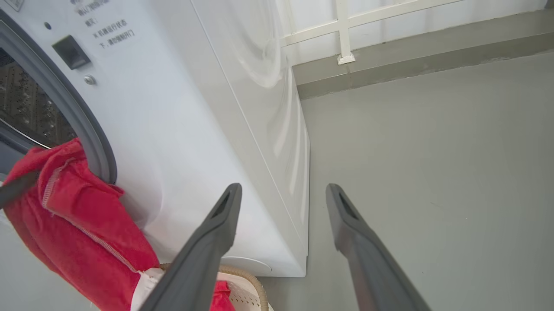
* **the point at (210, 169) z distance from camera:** 8.5 in.
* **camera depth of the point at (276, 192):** 12.0 in.
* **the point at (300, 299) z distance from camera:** 16.1 in.
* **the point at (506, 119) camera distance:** 22.4 in.
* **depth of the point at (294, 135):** 19.0 in.
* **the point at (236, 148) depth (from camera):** 8.1 in.
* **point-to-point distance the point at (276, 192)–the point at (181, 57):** 8.3 in.
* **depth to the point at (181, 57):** 5.8 in.
